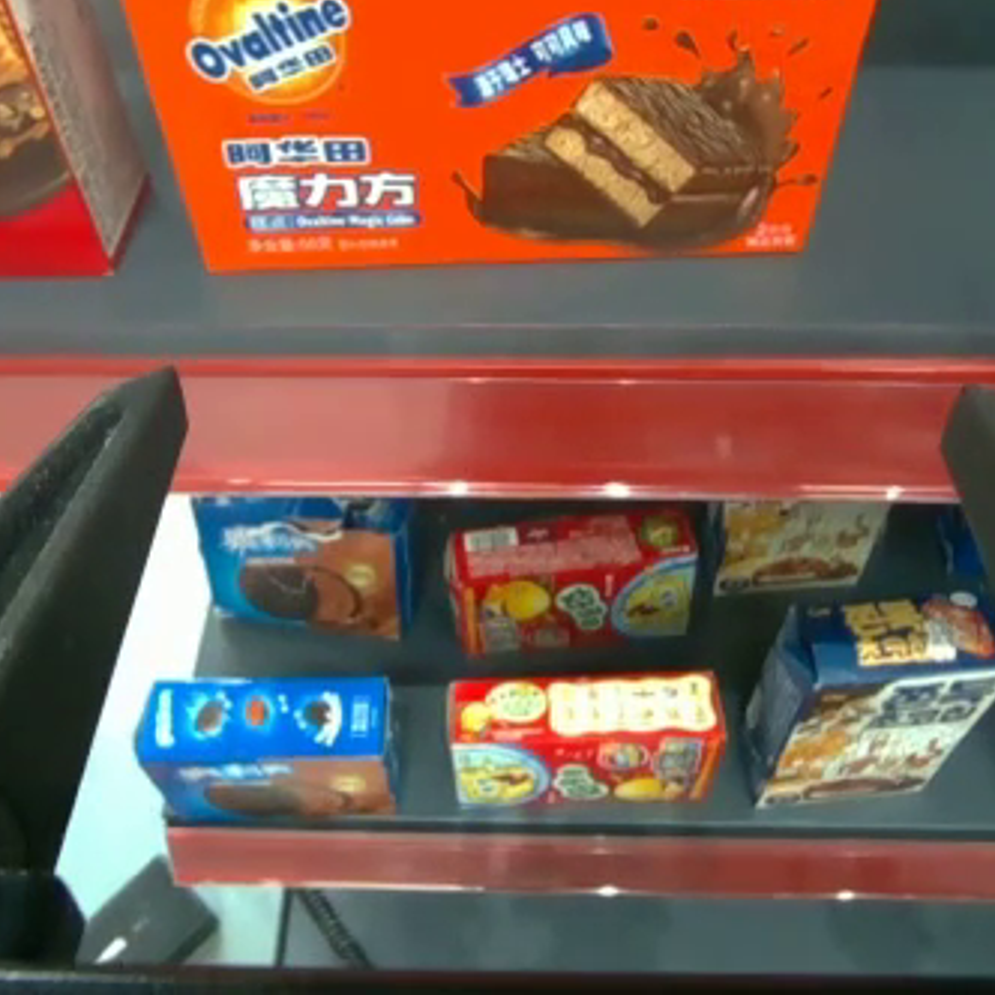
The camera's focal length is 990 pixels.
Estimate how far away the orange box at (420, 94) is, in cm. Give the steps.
Physical span ≈ 16.8 cm
Edges: (154, 94), (846, 94)
Apparent span = 846 − 154 = 692 px
Distance from the camera = focal length × physical span / apparent span = 990 × 16.8 / 692 = 24.0 cm
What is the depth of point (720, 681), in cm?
61.0
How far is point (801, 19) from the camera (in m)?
0.223
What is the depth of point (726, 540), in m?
0.615
